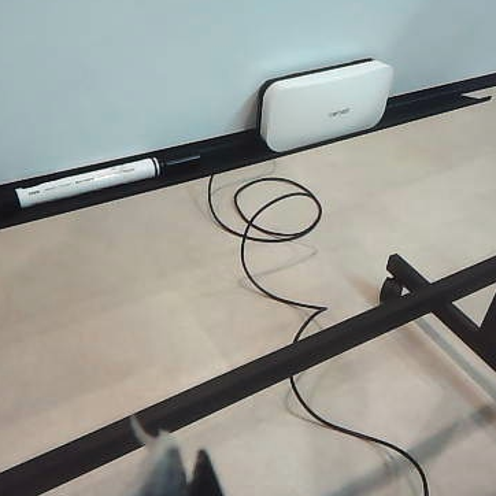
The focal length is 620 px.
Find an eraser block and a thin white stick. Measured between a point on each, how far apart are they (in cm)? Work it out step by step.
Eraser block: at (328, 106), depth ≈ 53.0 cm
Thin white stick: at (88, 181), depth ≈ 46.6 cm
Gap across the image ≈ 20.1 cm
Depth gap = 53.0 - 46.6 = 6.4 cm
Distance = √(gap across the image² + depth gap²) = √(20.1² + 6.4²) = 21.1 cm
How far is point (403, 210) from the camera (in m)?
1.630
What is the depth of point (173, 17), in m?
0.441
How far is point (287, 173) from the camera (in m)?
1.733
